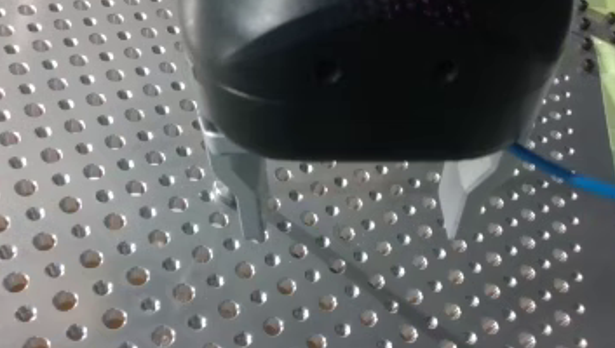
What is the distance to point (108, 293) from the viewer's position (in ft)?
0.705

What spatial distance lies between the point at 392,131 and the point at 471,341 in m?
0.189

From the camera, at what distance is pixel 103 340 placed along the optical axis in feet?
0.666

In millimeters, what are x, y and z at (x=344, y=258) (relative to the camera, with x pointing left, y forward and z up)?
(-18, 254, -41)

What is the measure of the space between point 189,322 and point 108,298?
0.109ft

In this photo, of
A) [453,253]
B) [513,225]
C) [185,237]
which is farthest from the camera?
[513,225]

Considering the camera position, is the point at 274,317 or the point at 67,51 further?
the point at 67,51

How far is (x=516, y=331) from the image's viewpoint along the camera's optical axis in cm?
25.6

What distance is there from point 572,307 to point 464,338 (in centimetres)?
7.1

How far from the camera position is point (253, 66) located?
0.268ft

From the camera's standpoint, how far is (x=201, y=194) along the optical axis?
25.5 cm

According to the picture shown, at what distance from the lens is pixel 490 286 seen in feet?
0.879

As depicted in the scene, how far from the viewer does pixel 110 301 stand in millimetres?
212

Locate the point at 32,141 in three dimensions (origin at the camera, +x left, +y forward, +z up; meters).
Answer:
(0.126, 0.247, 0.015)

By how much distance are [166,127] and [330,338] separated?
13.3 cm

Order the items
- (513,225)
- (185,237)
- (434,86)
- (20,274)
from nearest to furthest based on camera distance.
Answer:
(434,86) → (20,274) → (185,237) → (513,225)

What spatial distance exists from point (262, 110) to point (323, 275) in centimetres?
16.8

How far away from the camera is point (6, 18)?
0.286 meters

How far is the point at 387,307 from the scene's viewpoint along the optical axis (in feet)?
0.801

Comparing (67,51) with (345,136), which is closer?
(345,136)

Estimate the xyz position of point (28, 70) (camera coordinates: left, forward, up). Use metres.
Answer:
(0.139, 0.270, 0.051)

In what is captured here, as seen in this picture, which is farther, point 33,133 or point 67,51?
point 67,51

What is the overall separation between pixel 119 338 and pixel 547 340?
0.200m
